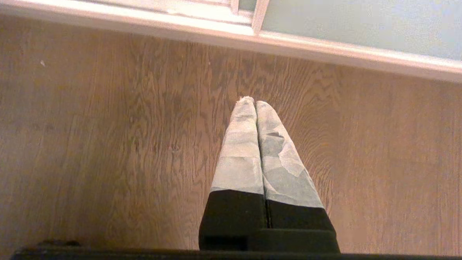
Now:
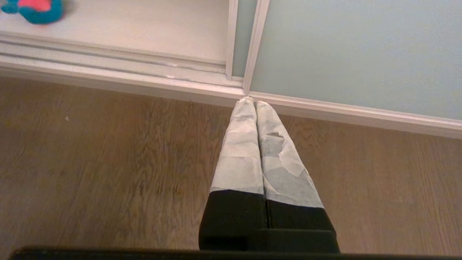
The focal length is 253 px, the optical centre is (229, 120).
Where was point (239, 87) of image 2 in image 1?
[247, 24]
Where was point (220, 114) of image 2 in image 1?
[224, 58]
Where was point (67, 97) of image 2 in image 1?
[39, 36]
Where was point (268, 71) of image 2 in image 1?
[288, 6]
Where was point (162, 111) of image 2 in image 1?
[154, 54]
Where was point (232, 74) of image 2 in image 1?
[239, 7]
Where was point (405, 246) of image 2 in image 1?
[419, 206]
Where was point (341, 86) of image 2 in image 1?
[381, 27]
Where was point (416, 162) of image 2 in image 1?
[450, 117]
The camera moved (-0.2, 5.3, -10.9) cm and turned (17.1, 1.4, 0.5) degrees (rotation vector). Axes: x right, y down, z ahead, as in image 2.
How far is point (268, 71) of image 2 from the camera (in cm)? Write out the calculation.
Match in image 1: (288, 6)
Lens distortion: small
With the camera's turn undone = (288, 6) rotated by (-17.1, -1.4, -0.5) degrees = (276, 88)
Parallax in y = 88 − 71 = 17 px
Pixels from centre = 88 − 120 = -32 px
Depth = (focal length × move down − pixels from centre × move ahead) / parallax = (253 × 5.3 − (-32) × (-10.9)) / 17 = (1340.9 − 348.8) / 17 = 992.1 / 17 = 58.4 cm
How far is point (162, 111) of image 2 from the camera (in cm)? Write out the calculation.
Match in image 1: (154, 54)
Lens distortion: small
With the camera's turn undone = (154, 54) rotated by (-17.1, -1.4, -0.5) degrees = (149, 131)
Parallax in y = 131 − 111 = 20 px
Pixels from centre = 131 − 120 = 11 px
Depth = (focal length × move down − pixels from centre × move ahead) / parallax = (253 × 5.3 − 11 × (-10.9)) / 20 = (1340.9 − (-119.9)) / 20 = 1460.8 / 20 = 73.0 cm
